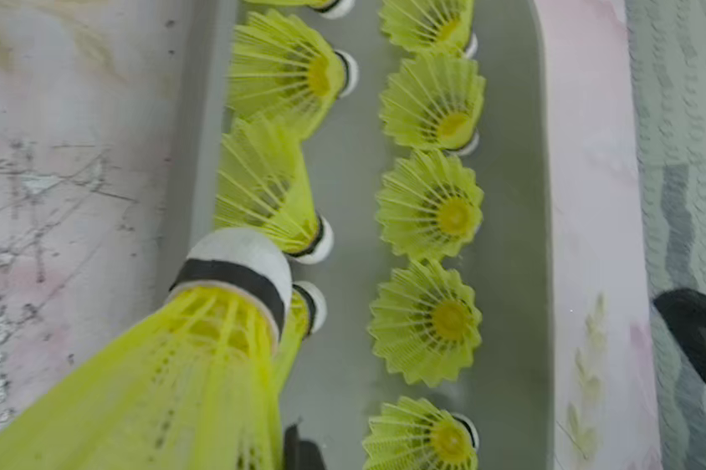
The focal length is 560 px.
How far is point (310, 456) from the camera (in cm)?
9.0
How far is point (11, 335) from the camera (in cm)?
22.0
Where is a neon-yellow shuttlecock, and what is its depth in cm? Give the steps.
Pixel: (419, 442)
Endpoints: (364, 468), (476, 466)
Apparent span = sqrt((476 - 364)^2 + (468 - 466)^2) = 112 px
Physical span ≈ 6.1 cm
Distance = focal length * physical span / apparent span = 560 * 6.1 / 112 = 30.5 cm
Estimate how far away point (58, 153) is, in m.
0.240
